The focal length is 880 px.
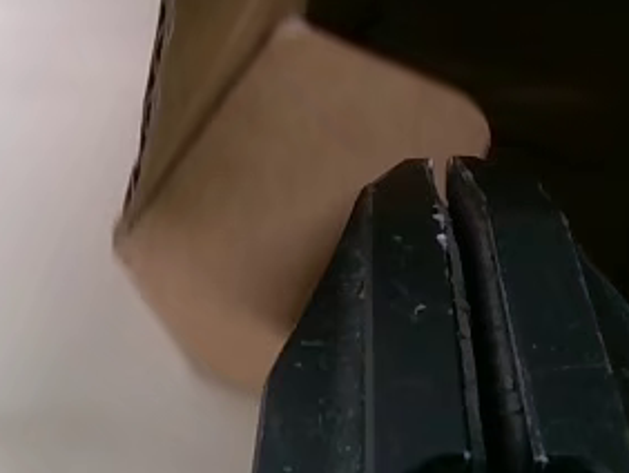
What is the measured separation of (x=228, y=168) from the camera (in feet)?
0.331

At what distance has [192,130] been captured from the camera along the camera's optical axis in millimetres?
105

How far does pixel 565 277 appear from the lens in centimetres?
6.8

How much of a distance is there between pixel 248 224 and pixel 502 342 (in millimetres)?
41

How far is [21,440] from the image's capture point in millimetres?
136

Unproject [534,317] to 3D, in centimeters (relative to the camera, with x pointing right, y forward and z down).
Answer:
(1.6, 6.4, 0.6)

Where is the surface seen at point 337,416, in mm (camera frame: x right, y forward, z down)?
(2, 62, 12)

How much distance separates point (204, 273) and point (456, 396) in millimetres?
44

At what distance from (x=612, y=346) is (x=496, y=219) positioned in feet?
0.047

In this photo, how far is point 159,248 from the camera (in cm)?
10.0

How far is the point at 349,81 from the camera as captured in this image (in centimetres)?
11.0

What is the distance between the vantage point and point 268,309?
0.318 ft

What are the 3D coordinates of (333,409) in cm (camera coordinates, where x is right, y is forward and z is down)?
(0.1, 6.3, 1.2)

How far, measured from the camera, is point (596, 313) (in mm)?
66

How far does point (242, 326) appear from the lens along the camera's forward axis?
0.100 metres
